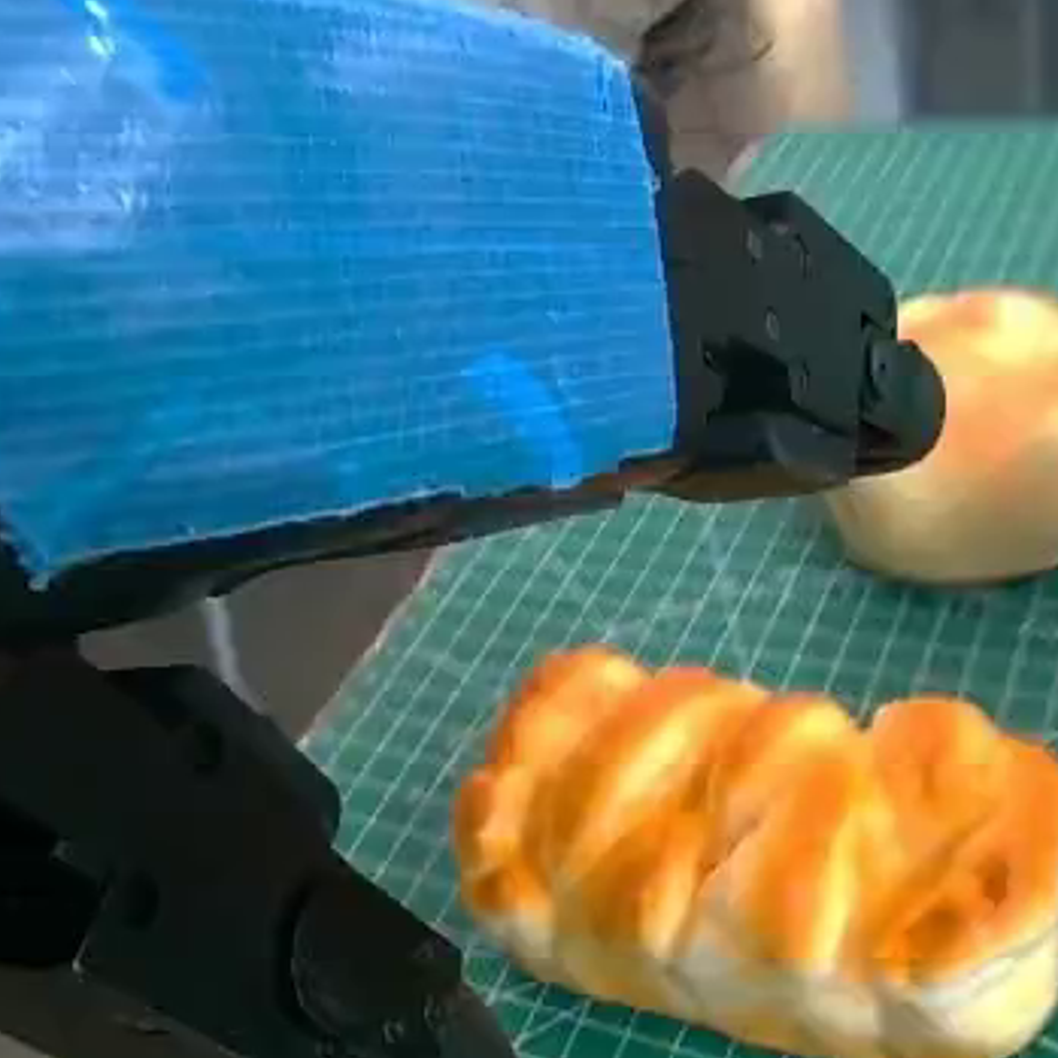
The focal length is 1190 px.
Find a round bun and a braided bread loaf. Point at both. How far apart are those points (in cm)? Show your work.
Round bun: at (986, 431), depth ≈ 25.5 cm
Braided bread loaf: at (774, 889), depth ≈ 18.6 cm
Offset in the image plane ≈ 10.0 cm
Depth offset = 25.5 - 18.6 = 6.9 cm
Distance = √(offset in the image plane² + depth offset²) = √(10.0² + 6.9²) = 12.1 cm
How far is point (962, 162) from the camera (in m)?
0.43
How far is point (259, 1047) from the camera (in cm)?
8.3
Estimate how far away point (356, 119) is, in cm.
6.1
